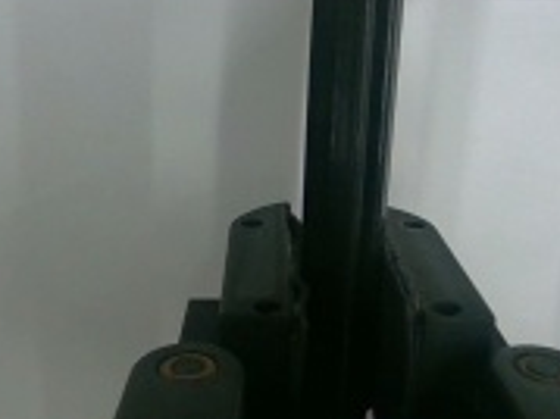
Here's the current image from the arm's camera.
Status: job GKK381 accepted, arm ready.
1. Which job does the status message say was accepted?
Job GKK381
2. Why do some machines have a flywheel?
A flywheel stores rotational energy and helps keep the machine's speed steady.
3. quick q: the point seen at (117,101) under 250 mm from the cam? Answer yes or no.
yes
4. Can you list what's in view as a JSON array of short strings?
["black gripper fingers", "dark upright bar", "pale grey background"]
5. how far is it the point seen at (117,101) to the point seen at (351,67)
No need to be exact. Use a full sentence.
The distance separating the point seen at (117,101) and the point seen at (351,67) is roughly 93 mm.
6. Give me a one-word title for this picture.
Grip
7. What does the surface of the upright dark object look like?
It is dark and smooth, with faint lighter streaks running along its length.
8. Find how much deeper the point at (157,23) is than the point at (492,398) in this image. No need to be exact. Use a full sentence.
The point at (157,23) is farther from the camera than the point at (492,398) by 88 mm.
